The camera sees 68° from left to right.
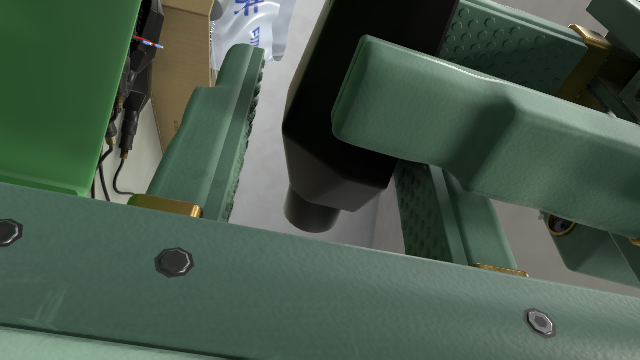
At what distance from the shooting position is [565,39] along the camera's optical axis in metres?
0.141

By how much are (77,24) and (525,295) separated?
0.596 feet

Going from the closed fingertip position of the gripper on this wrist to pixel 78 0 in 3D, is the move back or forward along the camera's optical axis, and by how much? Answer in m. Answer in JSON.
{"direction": "forward", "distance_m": 0.031}

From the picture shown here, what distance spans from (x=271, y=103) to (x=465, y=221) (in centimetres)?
878.5

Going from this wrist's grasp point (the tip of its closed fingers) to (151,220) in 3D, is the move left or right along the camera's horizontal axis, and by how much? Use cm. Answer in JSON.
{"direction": "left", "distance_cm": 2.6}

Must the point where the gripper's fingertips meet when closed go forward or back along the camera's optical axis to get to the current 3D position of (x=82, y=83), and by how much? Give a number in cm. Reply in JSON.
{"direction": "forward", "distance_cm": 2.7}

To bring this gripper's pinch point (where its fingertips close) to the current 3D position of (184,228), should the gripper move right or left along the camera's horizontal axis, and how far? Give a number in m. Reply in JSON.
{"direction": "left", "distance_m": 0.021}

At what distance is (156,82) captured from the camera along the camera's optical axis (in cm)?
68.3

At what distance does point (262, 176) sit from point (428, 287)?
333.37 inches

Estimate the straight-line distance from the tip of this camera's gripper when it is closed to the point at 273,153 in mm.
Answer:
8475

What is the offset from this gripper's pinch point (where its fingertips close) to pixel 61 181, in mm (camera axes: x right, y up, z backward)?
(-96, -28, -20)

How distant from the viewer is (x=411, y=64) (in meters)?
0.088

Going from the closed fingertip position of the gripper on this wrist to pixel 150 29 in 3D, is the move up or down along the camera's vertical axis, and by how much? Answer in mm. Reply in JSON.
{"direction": "up", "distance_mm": 136}

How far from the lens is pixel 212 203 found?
0.087 metres

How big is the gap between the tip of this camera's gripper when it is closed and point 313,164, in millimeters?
38

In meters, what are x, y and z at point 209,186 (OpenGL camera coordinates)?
(-0.021, -0.001, -0.090)

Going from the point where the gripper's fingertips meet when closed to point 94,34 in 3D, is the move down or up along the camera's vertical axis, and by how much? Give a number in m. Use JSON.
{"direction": "up", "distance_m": 0.028}

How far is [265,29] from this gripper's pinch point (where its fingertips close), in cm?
79.4

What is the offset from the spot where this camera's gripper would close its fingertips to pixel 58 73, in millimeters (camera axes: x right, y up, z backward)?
(-100, 12, -26)

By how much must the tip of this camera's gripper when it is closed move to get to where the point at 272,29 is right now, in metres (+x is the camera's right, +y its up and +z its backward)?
(-0.100, 0.281, -0.819)
